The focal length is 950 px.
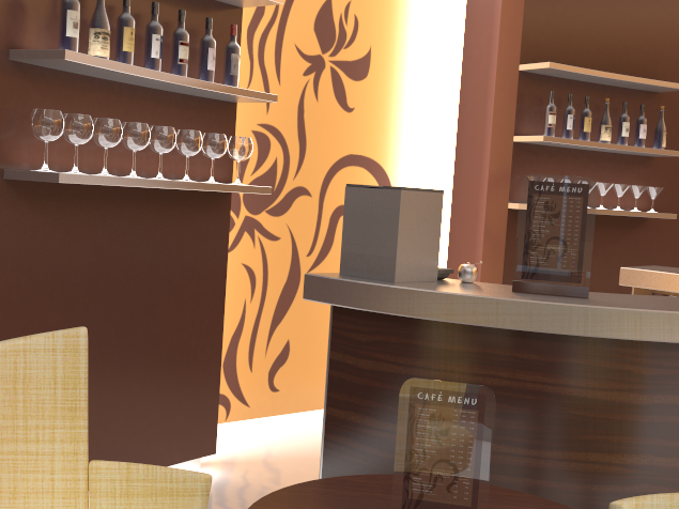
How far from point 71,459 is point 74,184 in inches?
61.7

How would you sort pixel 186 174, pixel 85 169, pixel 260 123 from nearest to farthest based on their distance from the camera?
pixel 85 169 → pixel 186 174 → pixel 260 123

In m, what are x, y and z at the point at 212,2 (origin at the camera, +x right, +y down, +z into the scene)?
(-0.58, -1.15, 4.29)

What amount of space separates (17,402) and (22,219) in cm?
131

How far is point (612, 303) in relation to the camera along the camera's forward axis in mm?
3171

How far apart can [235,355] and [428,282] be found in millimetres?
2407

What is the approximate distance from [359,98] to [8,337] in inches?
128

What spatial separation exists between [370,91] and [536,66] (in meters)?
1.06

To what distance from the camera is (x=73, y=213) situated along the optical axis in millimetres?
3694

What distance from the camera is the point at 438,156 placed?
6683 millimetres

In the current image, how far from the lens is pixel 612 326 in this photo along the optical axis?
3.04 meters

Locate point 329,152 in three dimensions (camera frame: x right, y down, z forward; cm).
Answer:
(-6, -64, 597)

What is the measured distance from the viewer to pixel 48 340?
2360mm

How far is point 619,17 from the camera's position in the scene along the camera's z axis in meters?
6.41

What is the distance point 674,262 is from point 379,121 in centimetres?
239

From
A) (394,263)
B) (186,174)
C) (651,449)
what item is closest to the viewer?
(651,449)

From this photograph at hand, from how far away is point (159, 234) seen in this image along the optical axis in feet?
13.6

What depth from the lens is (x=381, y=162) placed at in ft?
20.7

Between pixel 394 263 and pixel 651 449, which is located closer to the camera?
pixel 651 449

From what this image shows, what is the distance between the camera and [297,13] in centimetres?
569

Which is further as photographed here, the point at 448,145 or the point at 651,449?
the point at 448,145

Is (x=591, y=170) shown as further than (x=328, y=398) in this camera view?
Yes

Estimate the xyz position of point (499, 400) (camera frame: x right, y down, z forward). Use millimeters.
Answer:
(531, 484, 3161)
